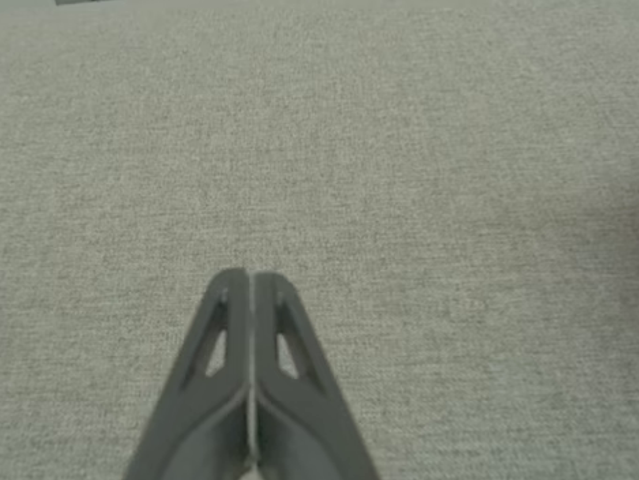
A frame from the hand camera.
(1) Report the point-to-point distance between the spot at 293,41 and the spot at 301,242. I need it in m. Roughly is fine.
Solution: 0.14
(2) How far off is the spot at 560,150 from whoever took this picture (m)? Roughly is fine.
Solution: 0.24
(3) Is the spot at 414,112 more remote from the camera than the spot at 301,242?
Solution: yes
(4) camera to the spot at 293,41 distance pls
I need it in m. Roughly is fine.
Solution: 0.31
